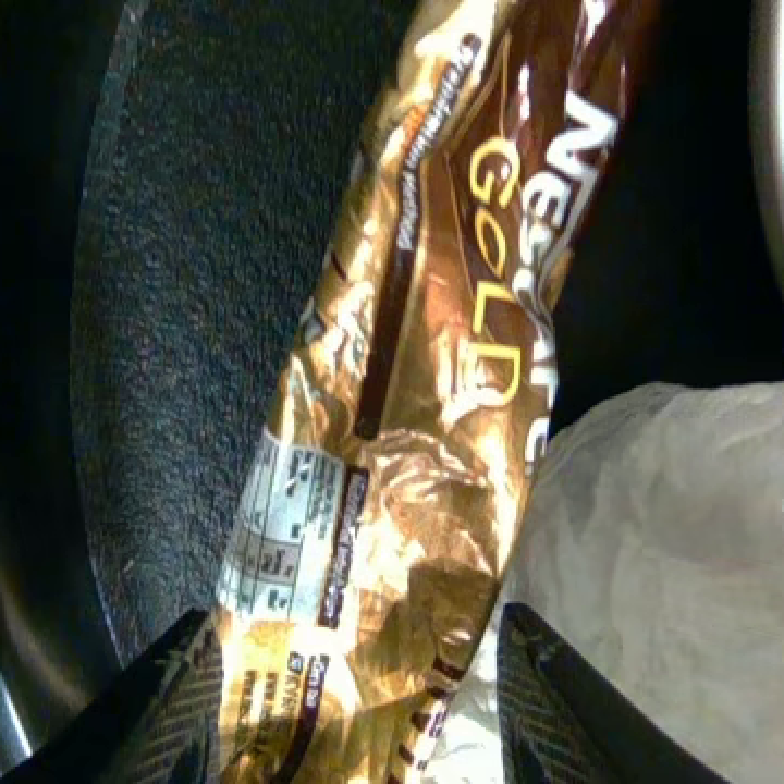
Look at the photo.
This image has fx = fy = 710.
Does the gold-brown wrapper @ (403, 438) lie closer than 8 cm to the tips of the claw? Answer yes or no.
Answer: yes
